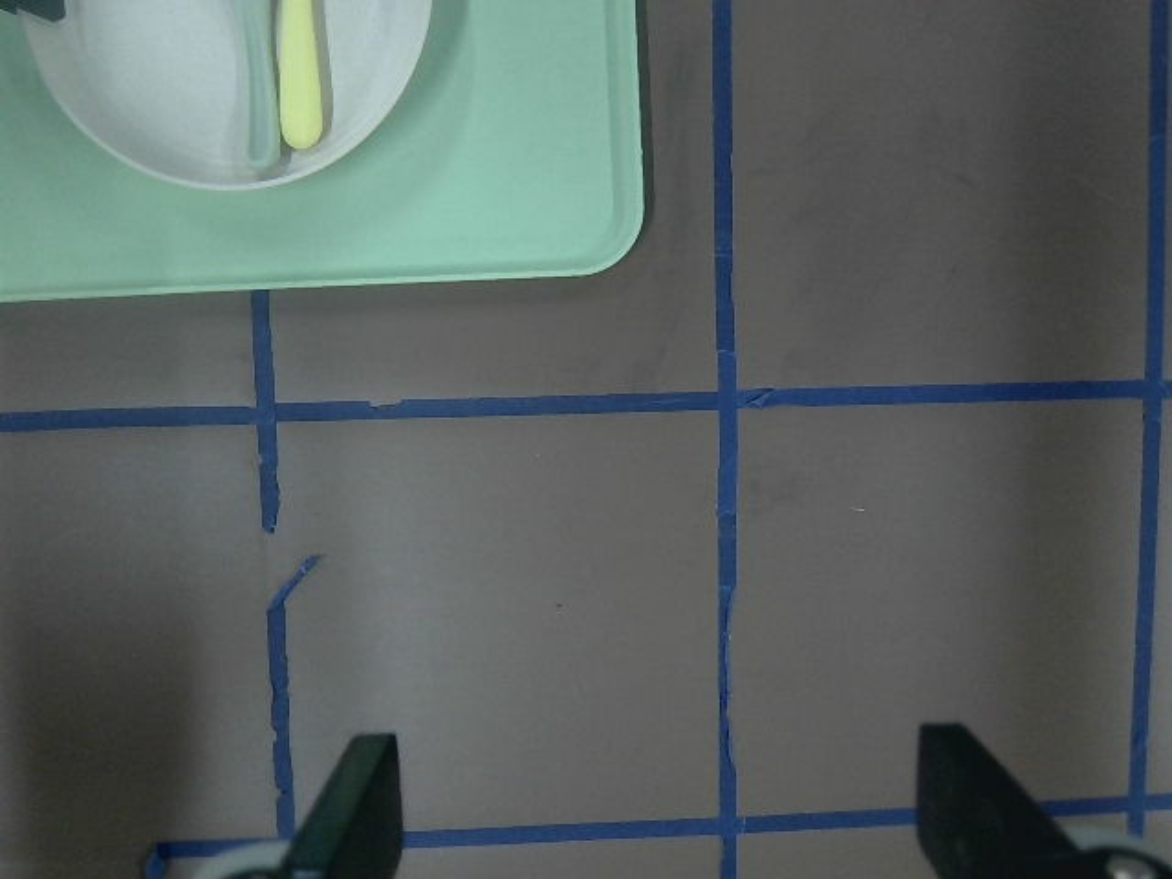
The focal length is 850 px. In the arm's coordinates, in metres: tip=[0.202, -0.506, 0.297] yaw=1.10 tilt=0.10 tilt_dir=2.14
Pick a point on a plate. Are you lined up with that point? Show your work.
Plate: pixel (149, 74)
Spot straight below the gripper: (589, 540)
Offset right in the picture ~ -0.217 m
Offset up in the picture ~ 0.246 m
Picture right, in the arm's axes = (cos(yaw), sin(yaw)) = (cos(1.10), sin(1.10)) = (0.454, 0.891)
Picture up, in the arm's axes = (-sin(yaw), cos(yaw)) = (-0.891, 0.454)
Move = offset right * picture right + offset up * picture up = -0.217 * (0.454, 0.891) + 0.246 * (-0.891, 0.454) = (-0.318, -0.082) m
New position = tip + move = (0.202, -0.506) + (-0.318, -0.082) = (-0.116, -0.588) m
Length of the move = sqrt((-0.318)**2 + (-0.082)**2) = 0.328 m
Lined up (within 0.02 m)? 0.328 >= 0.02, so no
